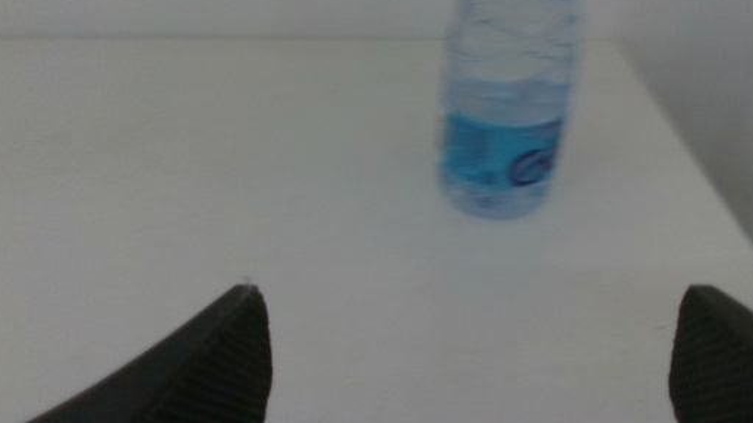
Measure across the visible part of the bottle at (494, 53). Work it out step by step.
True size ≈ 6.1 cm
Endpoints: (446, 49), (574, 61)
Size in pixels = √((574 − 446)² + (61 − 49)²) = 129 px
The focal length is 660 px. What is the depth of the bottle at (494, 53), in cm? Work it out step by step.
Depth = focal length × true size ÷ size in pixels = 660 × 6.1 ÷ 129 = 31.2 cm
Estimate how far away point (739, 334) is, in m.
0.096
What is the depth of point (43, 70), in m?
0.470
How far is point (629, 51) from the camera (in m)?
0.569
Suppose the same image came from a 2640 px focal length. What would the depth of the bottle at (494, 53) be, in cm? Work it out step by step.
Depth = focal length × true size ÷ size in pixels = 2640 × 6.1 ÷ 129 = 124.8 cm
